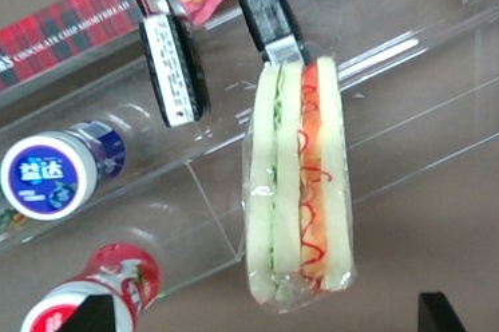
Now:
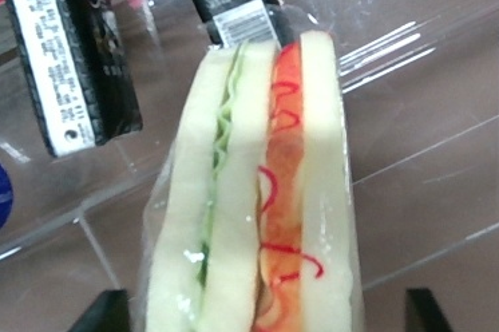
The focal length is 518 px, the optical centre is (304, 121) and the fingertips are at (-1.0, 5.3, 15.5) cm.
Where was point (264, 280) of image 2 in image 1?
[303, 183]
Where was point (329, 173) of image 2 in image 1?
[334, 134]
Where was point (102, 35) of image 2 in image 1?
[194, 54]
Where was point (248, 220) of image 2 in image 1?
[294, 155]
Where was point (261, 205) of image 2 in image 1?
[300, 149]
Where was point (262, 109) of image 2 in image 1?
[297, 100]
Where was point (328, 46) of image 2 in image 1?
[332, 64]
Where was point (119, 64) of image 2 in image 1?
[202, 71]
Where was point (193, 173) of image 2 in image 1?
[264, 133]
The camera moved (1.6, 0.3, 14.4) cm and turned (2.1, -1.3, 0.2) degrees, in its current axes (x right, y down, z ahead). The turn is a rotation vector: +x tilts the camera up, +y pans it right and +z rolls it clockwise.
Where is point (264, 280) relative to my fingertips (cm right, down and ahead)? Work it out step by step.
In image 1: (303, 183)
Lens distortion: small
Without the rotation = (303, 183) rotated by (-2.1, 1.3, -0.2) degrees = (315, 202)
Shift in y = 202 - 280 = -78 px
Pixels from centre = 202 - 121 = 81 px
Depth = (focal length · move down - pixels from centre · move ahead) / shift = (518 · 0.3 - 81 · 14.4) / (-78) = (155.4 - 1166.4) / (-78) = -1011 / (-78) = 13.0 cm
Right of the camera = (x - centre x) · depth / focal length = (264 - 304) · 13.0 / 518 = -1.0 cm
Down from the camera = (y - centre y) · depth / focal length = (280 - 121) · 13.0 / 518 = 4.0 cm
Offset = (right, down, depth) - fingertips = (-1.0, 4.0, 13.0) - (-1.0, 5.3, 15.5) = (0.0, -1.3, -2.5) cm
Would the fingertips close on that exact spot? maybe
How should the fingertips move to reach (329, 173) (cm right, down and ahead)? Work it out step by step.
In image 1: (334, 134)
Lens distortion: small
Without the rotation = (334, 134) rotated by (-2.1, 1.3, -0.2) degrees = (346, 153)
Shift in y = 153 - 173 = -20 px
Pixels from centre = 153 - 121 = 32 px
Depth = (focal length · move down - pixels from centre · move ahead) / shift = (518 · 0.3 - 32 · 14.4) / (-20) = (155.4 - 460.8) / (-20) = -305.4 / (-20) = 15.3 cm
Right of the camera = (x - centre x) · depth / focal length = (329 - 304) · 15.3 / 518 = 0.7 cm
Down from the camera = (y - centre y) · depth / focal length = (173 - 121) · 15.3 / 518 = 1.5 cm
Offset = (right, down, depth) - fingertips = (0.7, 1.5, 15.3) - (-1.0, 5.3, 15.5) = (1.7, -3.8, -0.2) cm
Would the fingertips close on that exact spot? no
